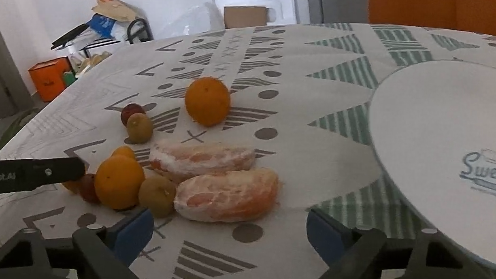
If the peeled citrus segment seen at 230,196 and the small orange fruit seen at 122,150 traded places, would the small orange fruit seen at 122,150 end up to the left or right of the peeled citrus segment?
right
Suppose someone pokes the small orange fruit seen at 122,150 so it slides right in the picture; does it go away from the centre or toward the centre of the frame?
toward the centre
